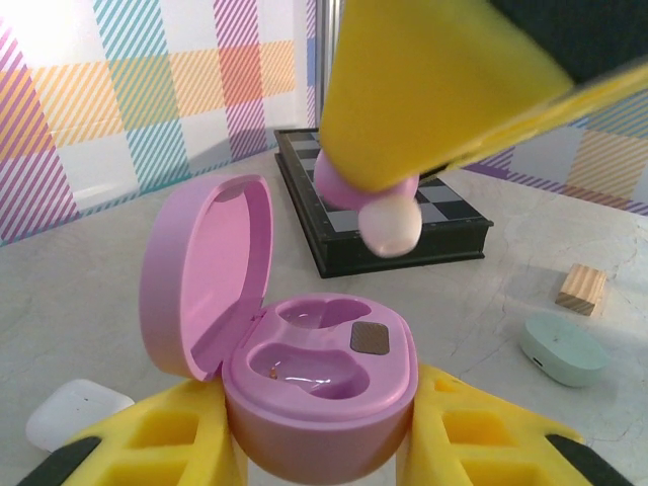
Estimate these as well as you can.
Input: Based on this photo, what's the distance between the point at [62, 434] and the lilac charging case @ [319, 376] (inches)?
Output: Around 9.0 in, point to point.
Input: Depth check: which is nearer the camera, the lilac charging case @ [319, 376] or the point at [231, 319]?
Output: The lilac charging case @ [319, 376], it seems.
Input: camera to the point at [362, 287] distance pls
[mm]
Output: The camera is 380 mm from the point at [362, 287].
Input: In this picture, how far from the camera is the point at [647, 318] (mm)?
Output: Estimated at 347 mm.
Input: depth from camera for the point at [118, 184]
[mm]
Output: Depth: 549 mm.
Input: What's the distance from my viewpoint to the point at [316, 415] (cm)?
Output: 6.3 cm from the camera.
